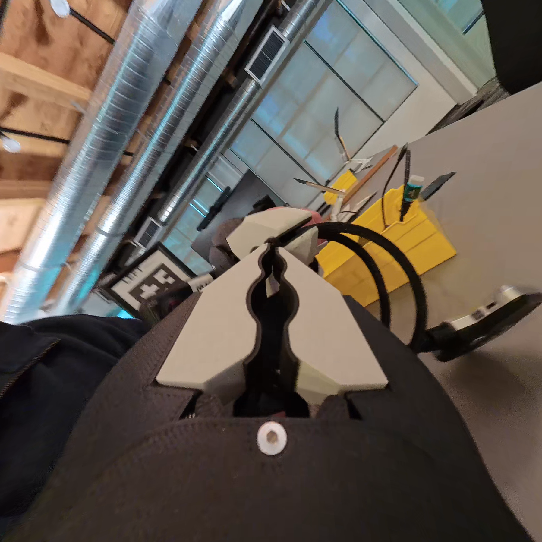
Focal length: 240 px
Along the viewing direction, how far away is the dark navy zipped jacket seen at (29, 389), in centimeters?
Roughly 26.5 centimeters.
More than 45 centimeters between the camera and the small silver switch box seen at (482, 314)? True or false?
False.
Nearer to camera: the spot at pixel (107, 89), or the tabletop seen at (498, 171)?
The tabletop seen at (498, 171).
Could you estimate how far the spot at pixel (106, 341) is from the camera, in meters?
Roughly 0.346 meters.
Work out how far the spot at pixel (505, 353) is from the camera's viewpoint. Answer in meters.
Roughly 0.217 meters.
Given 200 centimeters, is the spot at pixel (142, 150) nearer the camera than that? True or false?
False.
